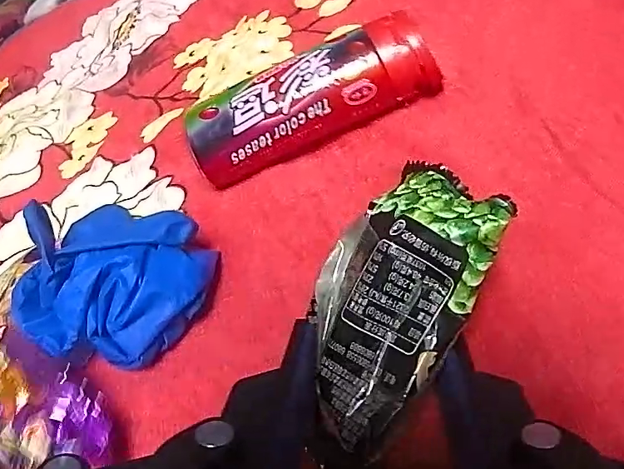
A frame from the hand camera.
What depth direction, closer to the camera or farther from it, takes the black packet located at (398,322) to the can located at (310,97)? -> Farther
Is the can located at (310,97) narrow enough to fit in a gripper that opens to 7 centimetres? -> Yes
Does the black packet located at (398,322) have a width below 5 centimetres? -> Yes
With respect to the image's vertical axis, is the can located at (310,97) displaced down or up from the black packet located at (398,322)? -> Up
